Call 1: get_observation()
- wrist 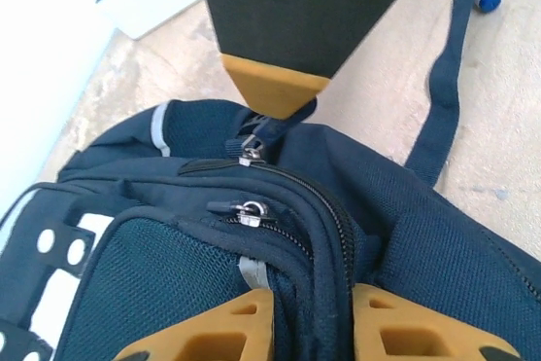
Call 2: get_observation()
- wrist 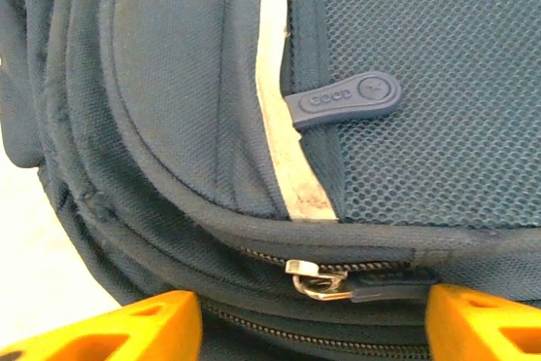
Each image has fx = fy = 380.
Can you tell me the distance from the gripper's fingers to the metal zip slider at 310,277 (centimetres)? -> 1.5 centimeters
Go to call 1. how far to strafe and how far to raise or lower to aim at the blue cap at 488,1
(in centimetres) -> right: 11.9 centimeters, up: 6.0 centimeters
